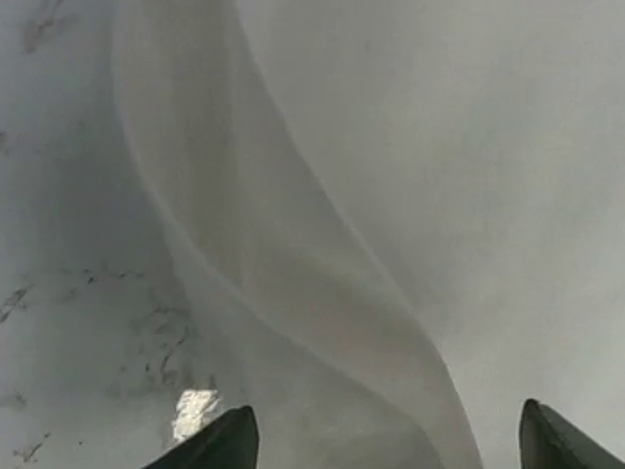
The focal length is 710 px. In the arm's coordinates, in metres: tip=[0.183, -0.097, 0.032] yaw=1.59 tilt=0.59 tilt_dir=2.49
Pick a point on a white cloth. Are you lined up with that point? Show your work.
White cloth: at (476, 159)
Spot straight below the gripper: (346, 375)
Gap right in the picture ~ 0.031 m
Gap up in the picture ~ 0.049 m
Picture right, in the arm's axes = (cos(yaw), sin(yaw)) = (cos(1.59), sin(1.59)) = (-0.019, 1.000)
Picture up, in the arm's axes = (-sin(yaw), cos(yaw)) = (-1.000, -0.019)
Move = gap right * picture right + gap up * picture up = 0.031 * (-0.019, 1.000) + 0.049 * (-1.000, -0.019) = (-0.050, 0.030) m
New position = tip + move = (0.183, -0.097) + (-0.050, 0.030) = (0.133, -0.067) m
Distance to move = sqrt((-0.050)**2 + 0.030**2) = 0.058 m
Lined up (within 0.02 m)? 0.058 >= 0.02, so no
